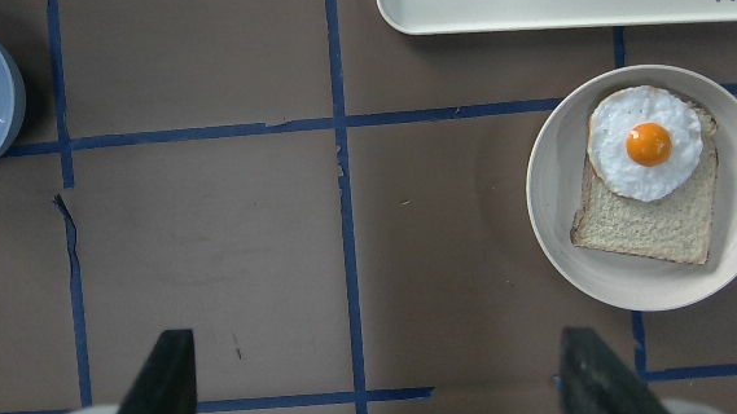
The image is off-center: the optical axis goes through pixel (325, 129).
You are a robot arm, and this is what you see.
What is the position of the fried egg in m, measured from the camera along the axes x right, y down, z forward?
(0.253, 0.003, 0.474)
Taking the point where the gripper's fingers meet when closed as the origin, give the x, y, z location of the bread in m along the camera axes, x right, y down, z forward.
(0.268, 0.025, 0.329)
